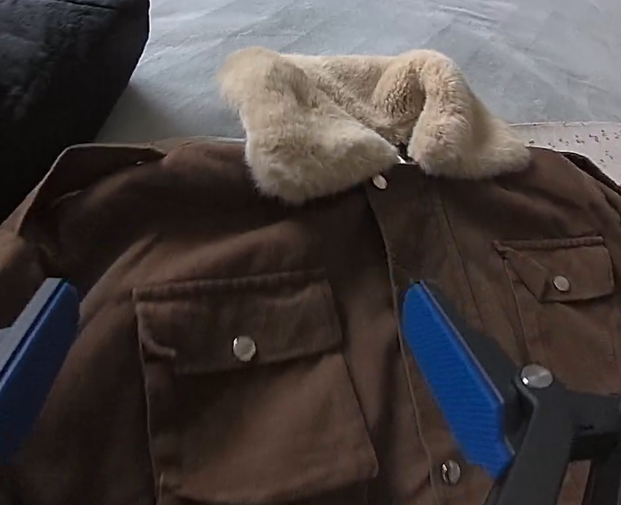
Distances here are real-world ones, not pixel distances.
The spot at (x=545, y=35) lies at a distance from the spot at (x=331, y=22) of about 35.3 cm.
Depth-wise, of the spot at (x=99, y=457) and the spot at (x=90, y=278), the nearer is the spot at (x=99, y=457).
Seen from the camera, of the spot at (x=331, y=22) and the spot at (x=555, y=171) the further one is the spot at (x=331, y=22).
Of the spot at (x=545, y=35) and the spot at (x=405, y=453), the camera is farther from the spot at (x=545, y=35).
